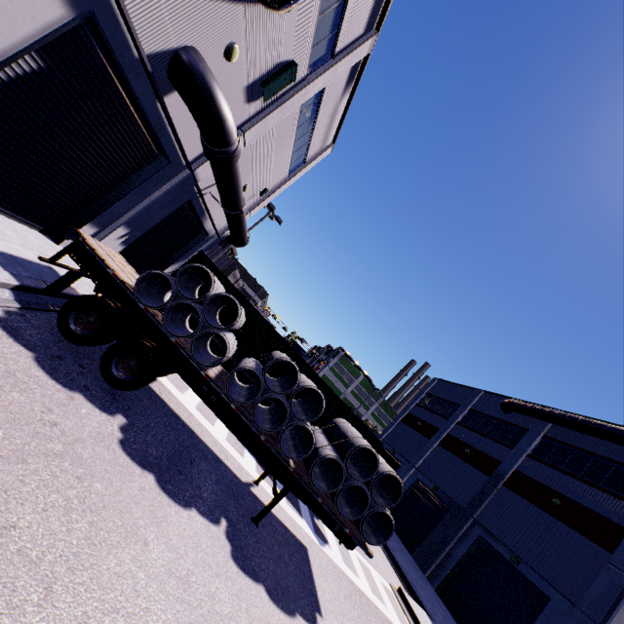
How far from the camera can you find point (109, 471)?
4684 mm

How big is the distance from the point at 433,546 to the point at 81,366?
24977 mm

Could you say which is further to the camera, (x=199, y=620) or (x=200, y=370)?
(x=200, y=370)

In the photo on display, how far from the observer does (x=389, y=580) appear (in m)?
13.3

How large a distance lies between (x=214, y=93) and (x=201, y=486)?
30.8 feet

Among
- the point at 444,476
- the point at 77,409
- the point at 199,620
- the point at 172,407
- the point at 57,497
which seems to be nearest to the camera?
the point at 57,497

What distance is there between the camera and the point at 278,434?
23.9 ft

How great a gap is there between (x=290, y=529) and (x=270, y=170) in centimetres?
1652

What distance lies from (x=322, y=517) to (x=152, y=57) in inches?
455

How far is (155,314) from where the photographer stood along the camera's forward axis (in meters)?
7.02

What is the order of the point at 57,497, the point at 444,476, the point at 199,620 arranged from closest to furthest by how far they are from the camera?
the point at 57,497, the point at 199,620, the point at 444,476

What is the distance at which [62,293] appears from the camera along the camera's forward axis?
24.2 ft

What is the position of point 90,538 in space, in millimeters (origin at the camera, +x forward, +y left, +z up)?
(3621, 2574, -2631)

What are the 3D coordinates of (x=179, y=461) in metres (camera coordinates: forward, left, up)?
(6.55, 2.78, -3.14)

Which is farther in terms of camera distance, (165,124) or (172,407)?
(165,124)

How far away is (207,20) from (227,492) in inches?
437

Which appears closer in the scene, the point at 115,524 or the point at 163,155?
the point at 115,524

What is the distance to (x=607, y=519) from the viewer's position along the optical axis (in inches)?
631

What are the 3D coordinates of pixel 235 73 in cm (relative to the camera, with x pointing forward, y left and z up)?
(943, 231, 720)

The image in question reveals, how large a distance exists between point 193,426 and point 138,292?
13.0 feet

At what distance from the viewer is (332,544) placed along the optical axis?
10.7 metres

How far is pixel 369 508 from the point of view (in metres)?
7.42

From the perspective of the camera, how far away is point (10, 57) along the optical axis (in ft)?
17.3
